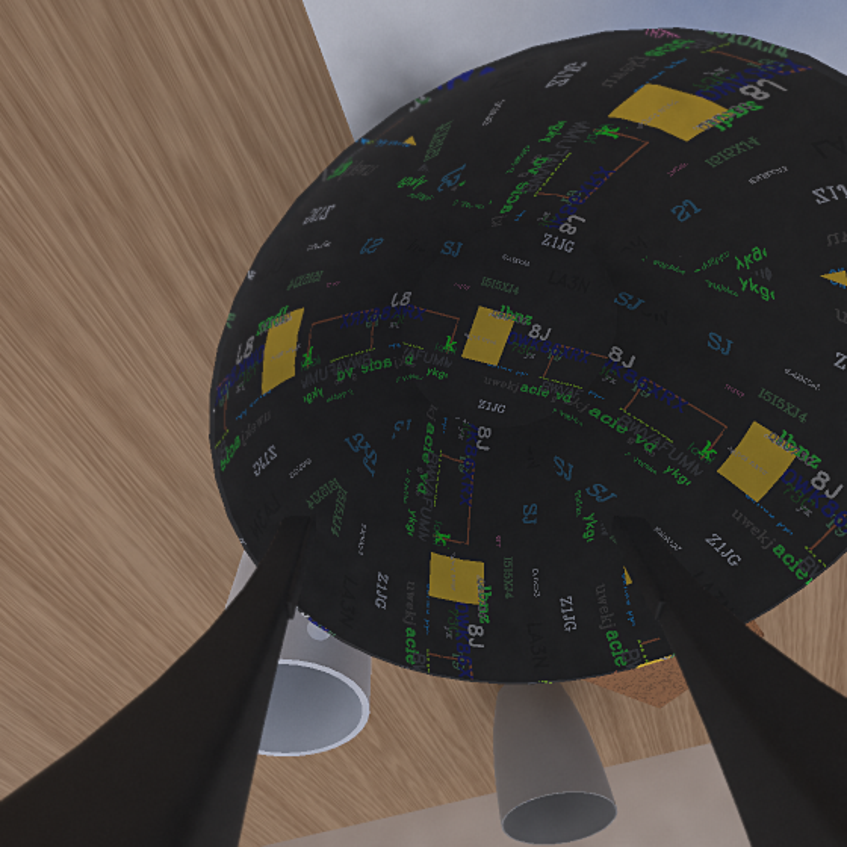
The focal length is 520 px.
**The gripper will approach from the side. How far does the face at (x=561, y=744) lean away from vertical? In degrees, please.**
4°

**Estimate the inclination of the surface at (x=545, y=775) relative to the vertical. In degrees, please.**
1°

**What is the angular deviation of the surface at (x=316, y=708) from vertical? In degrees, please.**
0°

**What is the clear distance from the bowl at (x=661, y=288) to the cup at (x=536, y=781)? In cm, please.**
15cm

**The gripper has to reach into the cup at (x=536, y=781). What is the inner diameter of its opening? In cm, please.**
6cm

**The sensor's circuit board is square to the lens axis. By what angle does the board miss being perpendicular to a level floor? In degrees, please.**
58°

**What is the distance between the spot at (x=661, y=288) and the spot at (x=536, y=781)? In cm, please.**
27cm

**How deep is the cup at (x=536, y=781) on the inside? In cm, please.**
7cm

